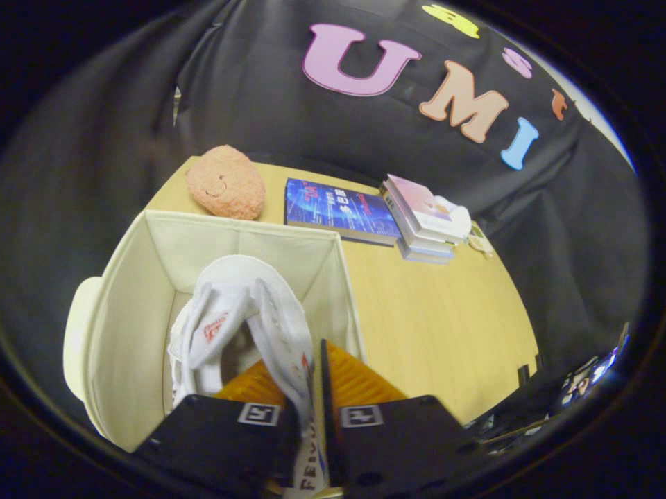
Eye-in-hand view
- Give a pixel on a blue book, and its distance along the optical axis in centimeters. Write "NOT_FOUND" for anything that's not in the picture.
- [341, 208], 49.4 cm
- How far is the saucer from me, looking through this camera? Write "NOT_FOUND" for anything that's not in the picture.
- NOT_FOUND
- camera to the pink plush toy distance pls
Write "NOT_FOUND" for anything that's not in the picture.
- 34.5 cm
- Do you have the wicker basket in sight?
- No
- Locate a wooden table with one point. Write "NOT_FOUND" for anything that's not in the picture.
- [427, 326]
